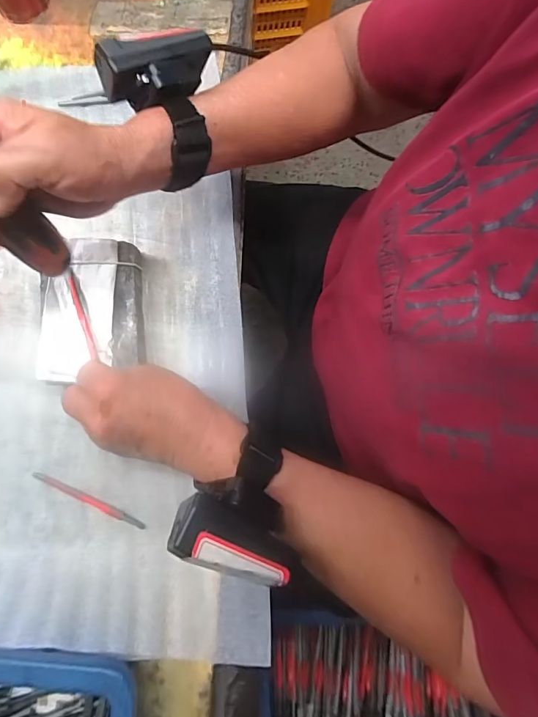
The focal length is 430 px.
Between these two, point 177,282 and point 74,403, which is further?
point 177,282

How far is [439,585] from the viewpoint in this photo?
0.916 feet

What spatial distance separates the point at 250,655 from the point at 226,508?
0.16 meters

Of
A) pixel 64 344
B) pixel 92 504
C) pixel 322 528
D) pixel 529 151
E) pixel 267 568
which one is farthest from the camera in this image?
pixel 92 504

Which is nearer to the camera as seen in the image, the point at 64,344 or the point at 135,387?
the point at 135,387

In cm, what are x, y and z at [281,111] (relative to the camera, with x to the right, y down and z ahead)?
(0.7, -16.6, 26.1)

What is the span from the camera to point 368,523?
0.940 ft

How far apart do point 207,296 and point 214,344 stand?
4.4cm

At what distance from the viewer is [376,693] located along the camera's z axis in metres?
0.57

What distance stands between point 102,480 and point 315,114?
1.118 ft

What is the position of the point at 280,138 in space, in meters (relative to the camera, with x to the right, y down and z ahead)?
(0.006, -0.156, 0.279)

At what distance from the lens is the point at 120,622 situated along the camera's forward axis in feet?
1.14

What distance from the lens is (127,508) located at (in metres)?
0.38

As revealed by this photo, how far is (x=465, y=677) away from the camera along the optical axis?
10.93 inches

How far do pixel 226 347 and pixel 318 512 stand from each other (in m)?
0.15

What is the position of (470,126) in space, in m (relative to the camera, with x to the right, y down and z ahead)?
(0.101, -0.120, 0.215)

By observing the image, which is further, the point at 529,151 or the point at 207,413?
the point at 207,413

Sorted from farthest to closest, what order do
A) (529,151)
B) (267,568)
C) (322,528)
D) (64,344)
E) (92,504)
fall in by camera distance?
(92,504) → (64,344) → (322,528) → (267,568) → (529,151)

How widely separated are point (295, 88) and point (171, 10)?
0.873 ft

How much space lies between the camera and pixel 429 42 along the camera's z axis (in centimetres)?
22.5

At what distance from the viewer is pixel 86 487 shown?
0.37 m

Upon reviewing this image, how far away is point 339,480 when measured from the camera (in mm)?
300

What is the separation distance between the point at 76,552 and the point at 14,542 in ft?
0.18
